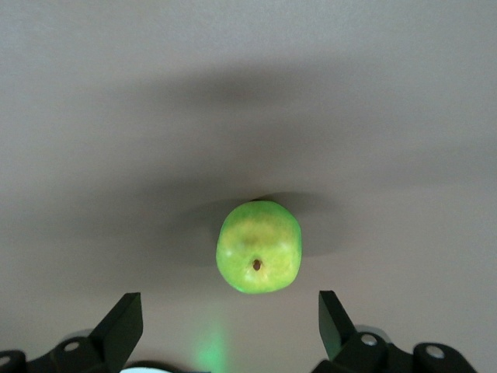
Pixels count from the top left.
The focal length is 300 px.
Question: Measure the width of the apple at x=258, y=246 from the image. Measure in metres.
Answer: Roughly 0.075 metres.

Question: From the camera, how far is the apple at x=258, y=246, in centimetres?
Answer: Roughly 25.1 centimetres.

